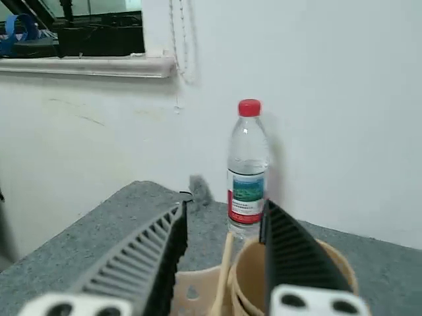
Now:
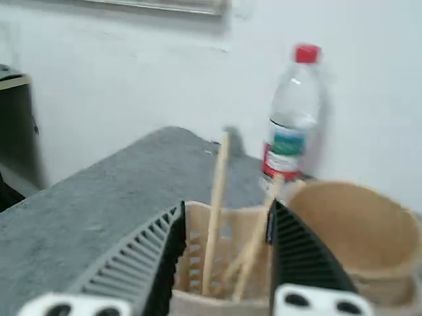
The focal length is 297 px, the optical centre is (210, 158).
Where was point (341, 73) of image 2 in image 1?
[285, 118]
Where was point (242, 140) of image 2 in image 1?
[208, 188]
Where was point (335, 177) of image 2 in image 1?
[299, 212]
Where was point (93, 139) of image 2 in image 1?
[62, 203]
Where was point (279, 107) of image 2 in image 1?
[234, 156]
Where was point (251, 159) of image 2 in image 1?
[219, 206]
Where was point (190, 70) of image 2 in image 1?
[150, 128]
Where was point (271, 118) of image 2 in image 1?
[228, 167]
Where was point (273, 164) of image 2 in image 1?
[239, 210]
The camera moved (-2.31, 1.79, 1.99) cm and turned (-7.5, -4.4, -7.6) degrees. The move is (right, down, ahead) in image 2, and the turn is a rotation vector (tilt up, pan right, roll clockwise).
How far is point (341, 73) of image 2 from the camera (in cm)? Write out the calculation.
In image 1: (285, 118)
Lens distortion: small
Corrected for the turn = (285, 118) rotated by (7.5, 4.4, 7.6) degrees = (320, 89)
Shift in x = 320 - 341 = -21 px
Pixels from centre = 320 - 210 = 110 px
Depth = (focal length * move right - pixels from centre * move ahead) / shift = (297 * (-2.31) - 110 * 1.99) / (-21) = (-686.07 - 218.9) / (-21) = -904.97 / (-21) = 43.1 cm
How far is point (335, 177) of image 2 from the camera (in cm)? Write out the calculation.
In image 1: (299, 212)
Lens distortion: small
Corrected for the turn = (299, 212) rotated by (7.5, 4.4, 7.6) degrees = (317, 186)
Shift in x = 317 - 335 = -18 px
Pixels from centre = 317 - 210 = 107 px
Depth = (focal length * move right - pixels from centre * move ahead) / shift = (297 * (-2.31) - 107 * 1.99) / (-18) = (-686.07 - 212.93) / (-18) = -899 / (-18) = 49.9 cm
